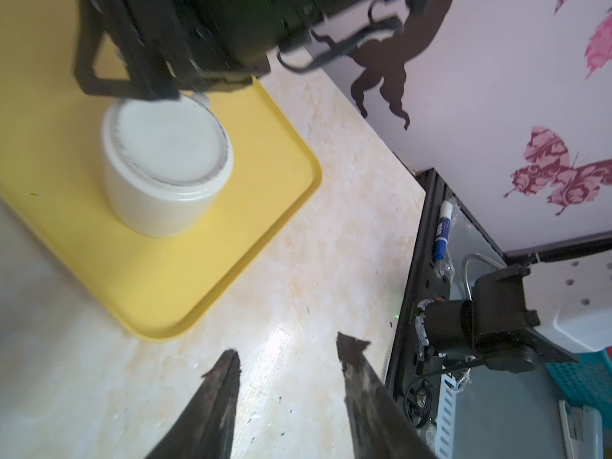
For this image, determine the depth of the mug at (164, 159). In centimeters, please.
Answer: 15.4 cm
how far behind the spot at (144, 36), depth-wise, is the spot at (47, 73)? In centimeters, please.
Answer: 8.3 cm
Estimate how far from the lens the spot at (549, 357) is. In centimeters, please.
Answer: 27.2 cm
How far into the scene is the spot at (504, 93), counting from the camera? In centimeters, please.
Answer: 42.7 cm
Taking 80 cm as the threshold, is the spot at (416, 274) beyond it from the camera?
Answer: nope
Range to the spot at (485, 176)? In centimeters, please.
Answer: 53.1 cm
